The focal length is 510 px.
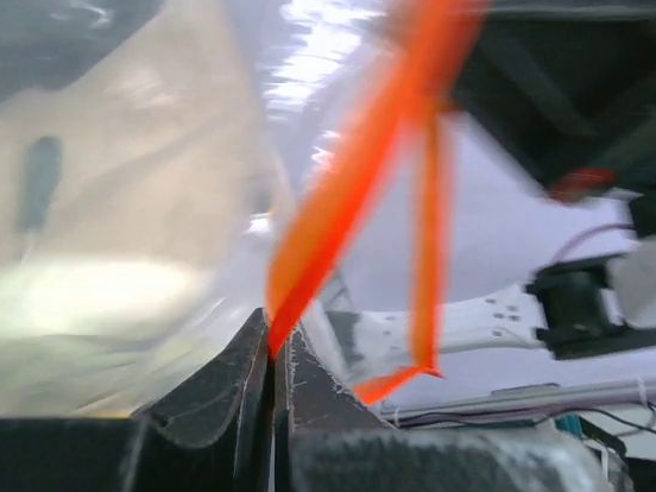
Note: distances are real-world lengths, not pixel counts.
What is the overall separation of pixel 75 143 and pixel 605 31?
0.474m

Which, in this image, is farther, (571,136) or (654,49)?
(571,136)

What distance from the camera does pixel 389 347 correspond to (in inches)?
22.55

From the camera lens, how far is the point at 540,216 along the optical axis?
2.557ft

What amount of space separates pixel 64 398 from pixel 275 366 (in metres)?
0.395

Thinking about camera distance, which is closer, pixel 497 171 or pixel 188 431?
pixel 188 431

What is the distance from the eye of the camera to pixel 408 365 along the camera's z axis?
0.563 metres

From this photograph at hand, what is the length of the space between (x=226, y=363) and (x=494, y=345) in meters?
0.485

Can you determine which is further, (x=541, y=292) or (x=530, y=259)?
(x=530, y=259)

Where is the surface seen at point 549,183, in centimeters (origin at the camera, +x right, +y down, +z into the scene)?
(8.0, -2.3, 18.8)

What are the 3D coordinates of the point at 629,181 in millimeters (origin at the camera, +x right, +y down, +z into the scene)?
(106, -23, 184)

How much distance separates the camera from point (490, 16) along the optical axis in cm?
16.0

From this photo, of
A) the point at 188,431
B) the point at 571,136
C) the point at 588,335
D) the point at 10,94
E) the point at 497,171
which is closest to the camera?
the point at 188,431

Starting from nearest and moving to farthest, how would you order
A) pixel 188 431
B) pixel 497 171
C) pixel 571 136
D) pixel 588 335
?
pixel 188 431
pixel 571 136
pixel 588 335
pixel 497 171

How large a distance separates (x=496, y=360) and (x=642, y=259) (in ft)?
1.598

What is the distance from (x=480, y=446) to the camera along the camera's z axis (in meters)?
0.033

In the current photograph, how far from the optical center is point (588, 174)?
0.182 meters

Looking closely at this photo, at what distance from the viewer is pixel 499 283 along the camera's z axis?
831mm

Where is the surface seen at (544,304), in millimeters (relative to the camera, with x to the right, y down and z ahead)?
(217, 59, 525)

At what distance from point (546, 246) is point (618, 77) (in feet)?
2.166

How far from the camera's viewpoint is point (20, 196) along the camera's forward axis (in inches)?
16.86

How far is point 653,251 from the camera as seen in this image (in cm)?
39.9

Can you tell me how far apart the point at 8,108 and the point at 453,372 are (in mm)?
774
